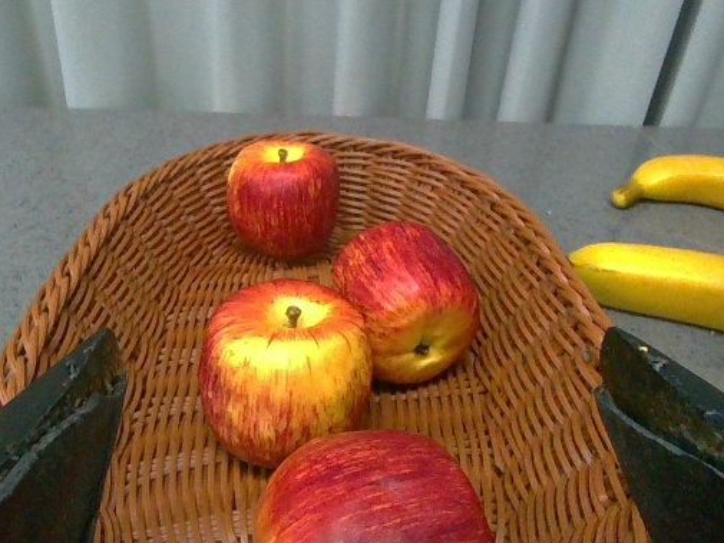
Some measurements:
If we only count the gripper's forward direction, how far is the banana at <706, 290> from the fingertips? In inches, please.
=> ~7.1 inches
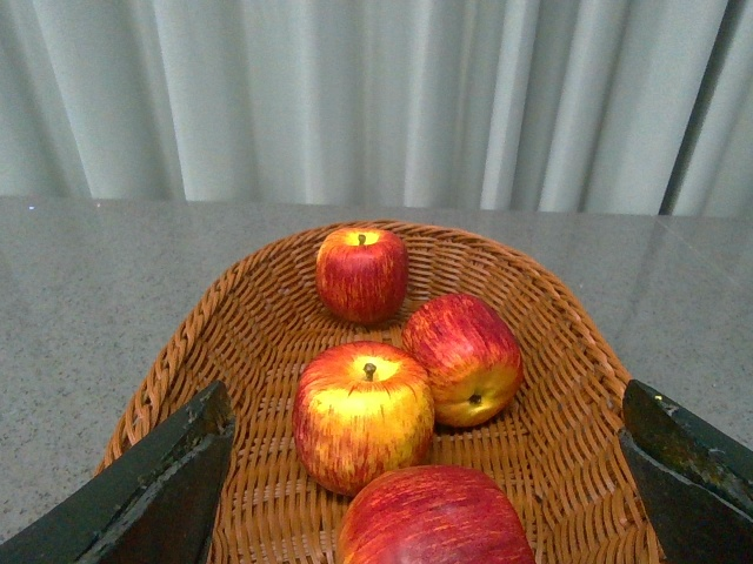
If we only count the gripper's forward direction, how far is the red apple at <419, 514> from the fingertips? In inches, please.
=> ~0.8 inches
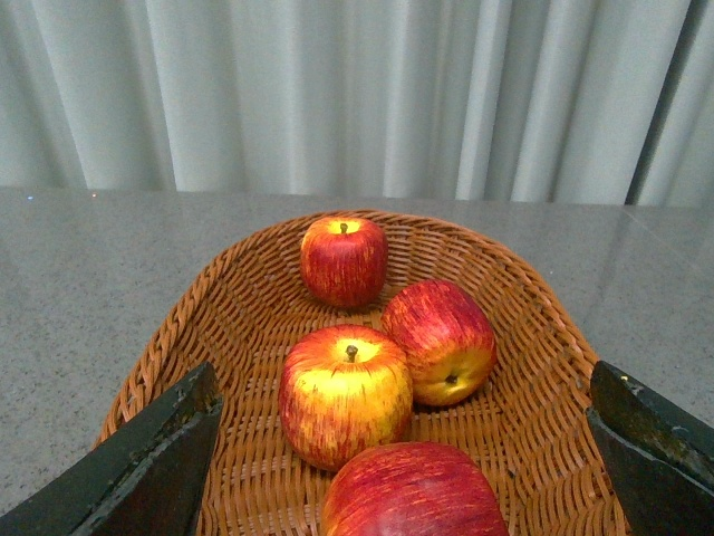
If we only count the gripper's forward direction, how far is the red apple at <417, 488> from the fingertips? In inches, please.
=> ~0.8 inches
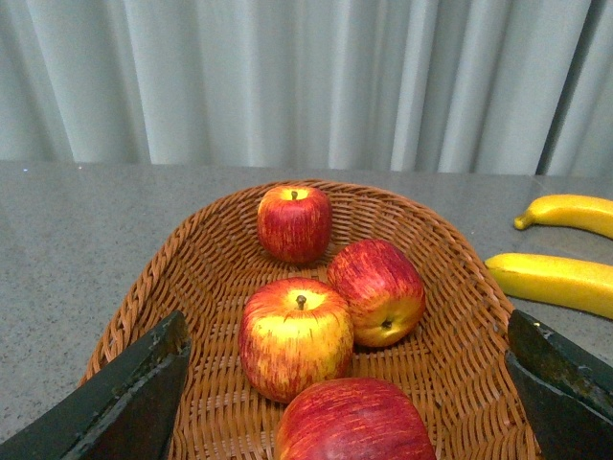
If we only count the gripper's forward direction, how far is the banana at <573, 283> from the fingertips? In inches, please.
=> ~7.2 inches
